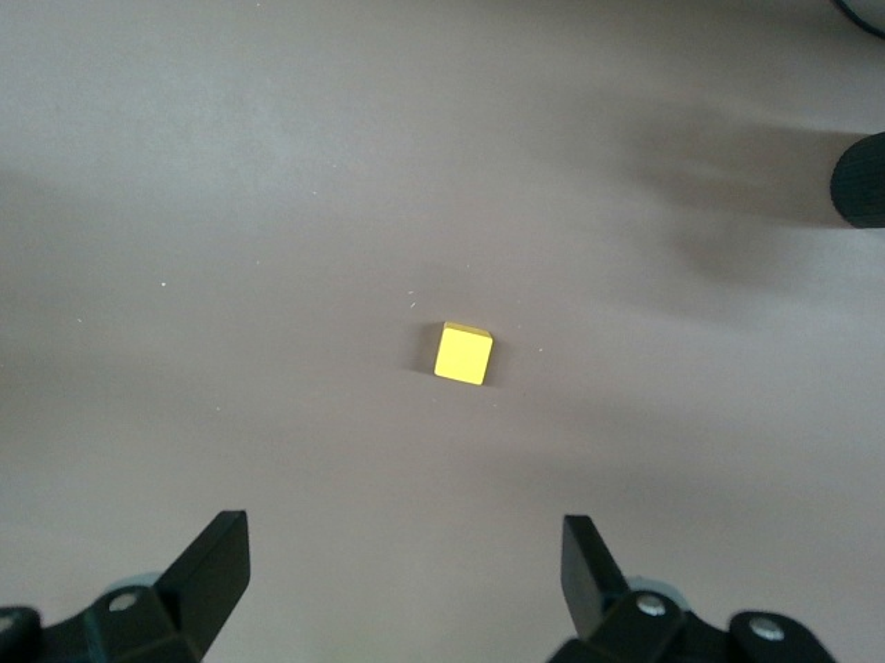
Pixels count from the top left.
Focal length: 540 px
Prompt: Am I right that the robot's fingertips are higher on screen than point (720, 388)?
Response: no

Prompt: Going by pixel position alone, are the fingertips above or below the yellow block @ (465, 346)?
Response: below

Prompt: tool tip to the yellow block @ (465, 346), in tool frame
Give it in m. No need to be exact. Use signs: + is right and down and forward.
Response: +0.03, +0.00, +0.38

